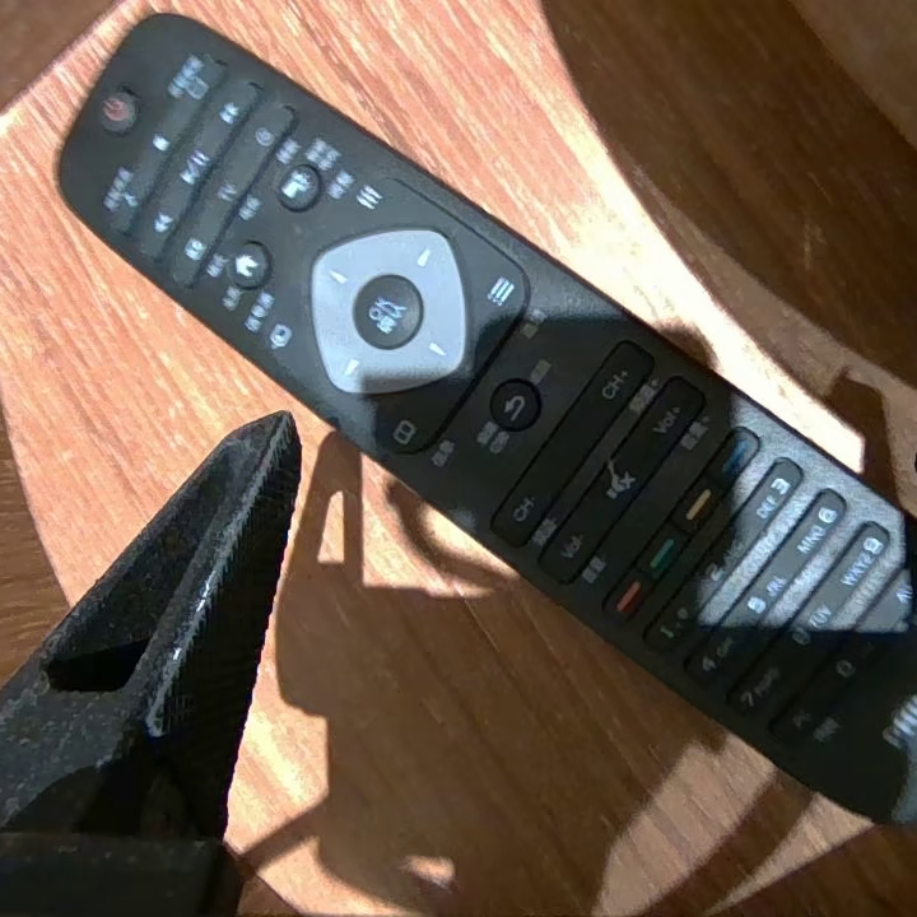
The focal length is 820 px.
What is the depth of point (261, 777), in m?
0.18
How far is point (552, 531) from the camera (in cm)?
15.5
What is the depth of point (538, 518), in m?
0.15
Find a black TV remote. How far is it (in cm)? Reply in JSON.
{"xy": [629, 482], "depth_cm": 15.1}
